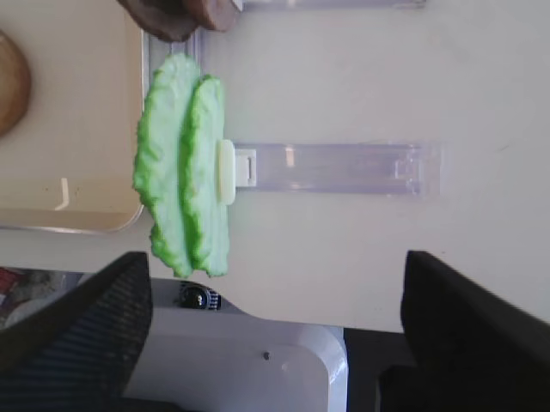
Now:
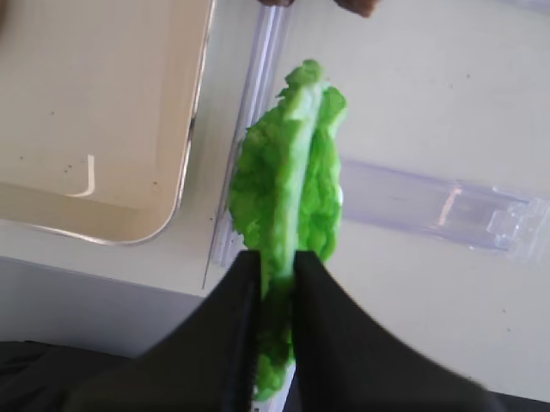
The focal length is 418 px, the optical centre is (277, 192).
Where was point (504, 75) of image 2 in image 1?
[365, 55]
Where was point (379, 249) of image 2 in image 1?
[313, 211]
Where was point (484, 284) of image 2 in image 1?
[411, 227]
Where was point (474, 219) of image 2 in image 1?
[382, 170]
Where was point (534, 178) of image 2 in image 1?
[420, 127]
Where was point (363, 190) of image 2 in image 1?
[287, 165]
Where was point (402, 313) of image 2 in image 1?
[349, 266]
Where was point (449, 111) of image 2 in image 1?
[333, 90]
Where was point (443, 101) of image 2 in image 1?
[326, 84]
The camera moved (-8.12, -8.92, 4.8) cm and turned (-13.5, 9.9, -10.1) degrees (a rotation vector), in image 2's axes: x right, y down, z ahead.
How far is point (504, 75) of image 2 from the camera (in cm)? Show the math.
Same point in image 1: (365, 55)
Lens distortion: small
Without the rotation = (365, 55) rotated by (13.5, -9.9, 10.1) degrees = (330, -46)
Parallax in x = 330 − 504 = -174 px
Pixels from centre = 330 − 277 = 53 px
Depth = (focal length × move right − pixels from centre × move ahead) ÷ parallax = (418 × (-8.12) − 53 × 4.8) ÷ (-174) = (-3394.16 − 254.4) ÷ (-174) = -3648.56 ÷ (-174) = 21.0 cm
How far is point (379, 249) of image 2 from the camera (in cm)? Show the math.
Same point in image 1: (313, 211)
Lens distortion: small
Without the rotation = (313, 211) rotated by (13.5, -9.9, 10.1) degrees = (246, 111)
Parallax in y = 111 − 249 = -138 px
Pixels from centre = 111 − 192 = -81 px
Depth = (focal length × move down − pixels from centre × move ahead) ÷ parallax = (418 × (-8.92) − (-81) × 4.8) ÷ (-138) = (-3728.56 − (-388.8)) ÷ (-138) = -3339.76 ÷ (-138) = 24.2 cm
